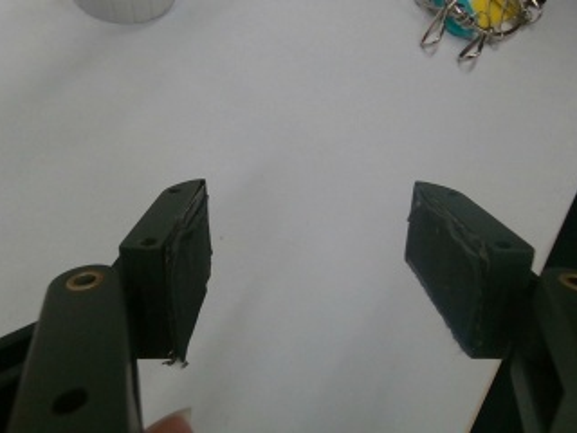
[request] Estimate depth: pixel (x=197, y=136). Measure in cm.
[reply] 20 centimetres
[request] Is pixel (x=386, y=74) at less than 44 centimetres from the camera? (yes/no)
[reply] yes
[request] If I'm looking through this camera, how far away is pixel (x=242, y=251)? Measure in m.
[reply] 0.18 metres
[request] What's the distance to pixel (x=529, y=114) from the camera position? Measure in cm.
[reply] 25 centimetres
